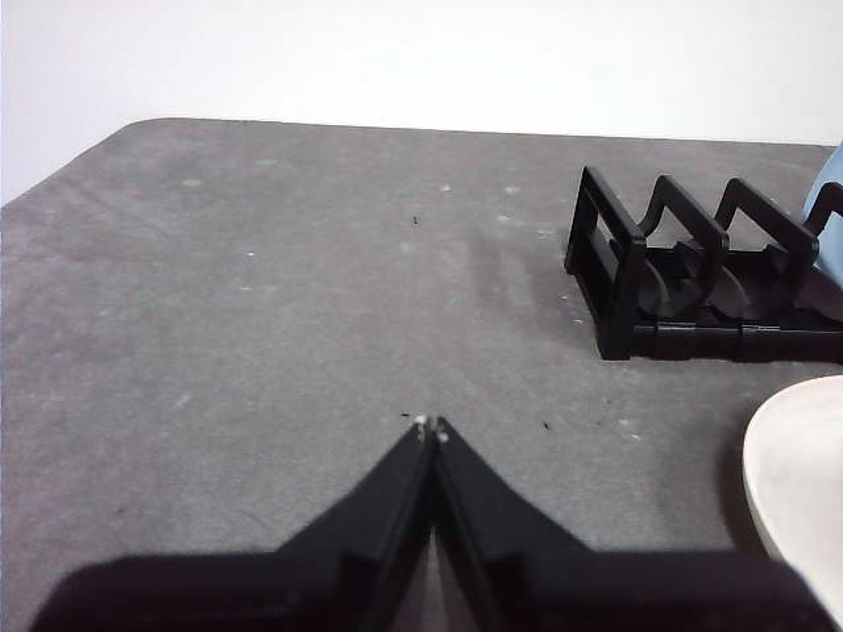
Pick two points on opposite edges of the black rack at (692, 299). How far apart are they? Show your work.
Physical span: about 15.8 cm
Edge pixels: (565, 262), (813, 267)
Span in the image = sqrt((813 - 565)^2 + (267 - 262)^2) = 248 px
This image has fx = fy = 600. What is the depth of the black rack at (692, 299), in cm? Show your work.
Distance from the camera = focal length * physical span / span in the image = 600 * 15.8 / 248 = 38.2 cm
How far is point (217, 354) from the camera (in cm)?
34.1
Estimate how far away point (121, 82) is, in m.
0.715
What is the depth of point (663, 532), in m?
0.256
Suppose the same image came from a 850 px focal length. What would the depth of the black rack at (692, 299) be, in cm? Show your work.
Distance from the camera = focal length * physical span / span in the image = 850 * 15.8 / 248 = 54.2 cm
